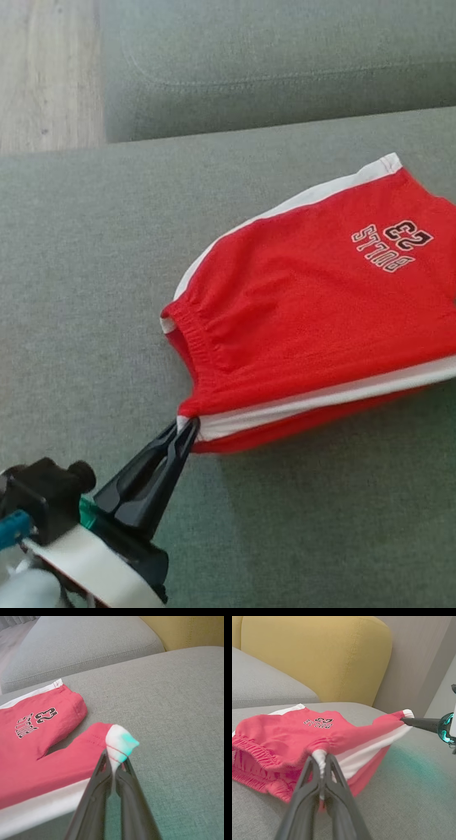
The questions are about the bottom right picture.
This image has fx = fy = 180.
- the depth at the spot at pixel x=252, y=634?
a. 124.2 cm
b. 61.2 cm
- a.
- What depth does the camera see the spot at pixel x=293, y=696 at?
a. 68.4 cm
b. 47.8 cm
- a.
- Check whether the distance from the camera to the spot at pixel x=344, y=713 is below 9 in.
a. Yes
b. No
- b.
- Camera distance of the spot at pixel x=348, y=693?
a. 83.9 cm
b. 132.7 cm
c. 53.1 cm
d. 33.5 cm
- a.
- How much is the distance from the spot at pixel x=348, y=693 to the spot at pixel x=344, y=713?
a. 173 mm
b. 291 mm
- b.
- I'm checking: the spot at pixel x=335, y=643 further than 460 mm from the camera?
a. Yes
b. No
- a.
